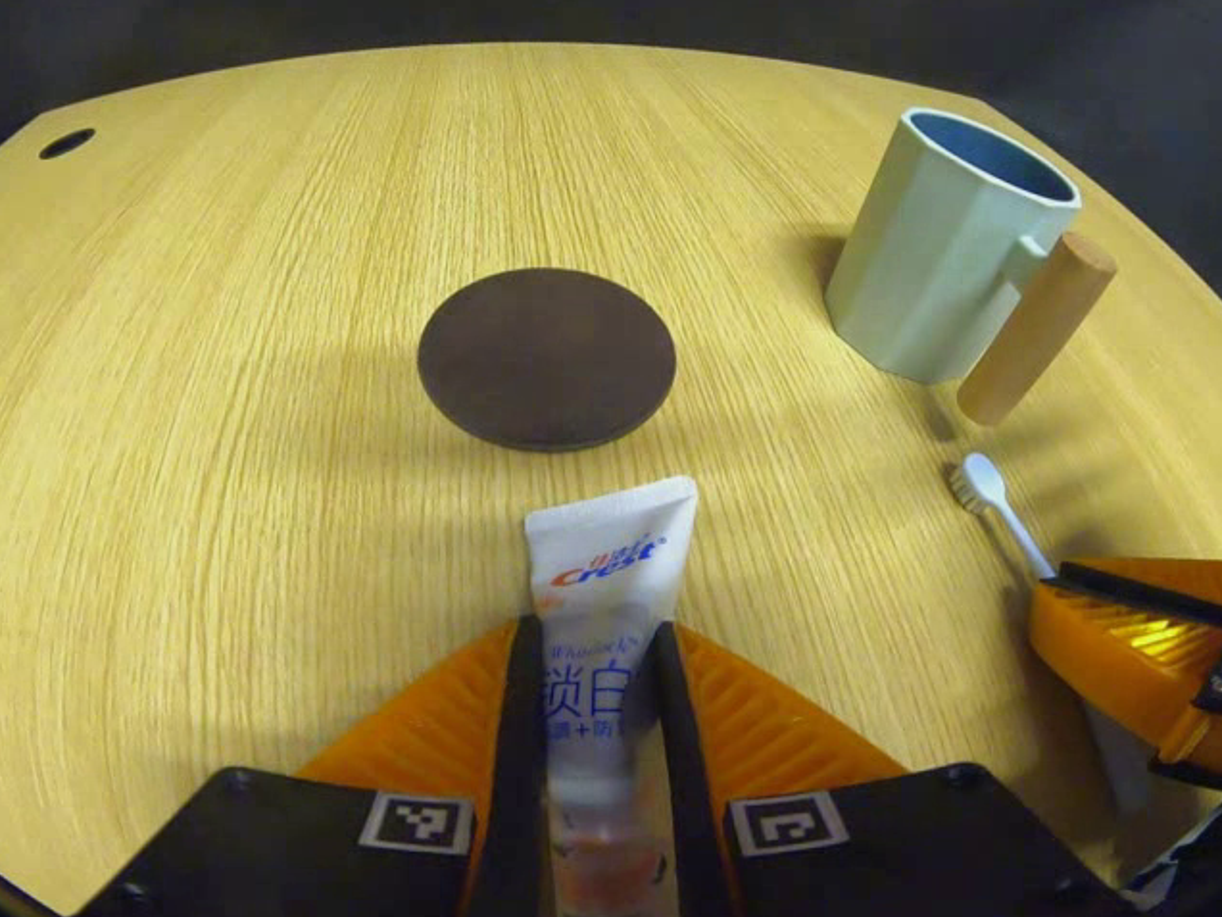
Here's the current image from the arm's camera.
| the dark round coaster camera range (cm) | 25.1 |
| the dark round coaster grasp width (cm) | 10.5 |
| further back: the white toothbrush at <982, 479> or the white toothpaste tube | white toothbrush |
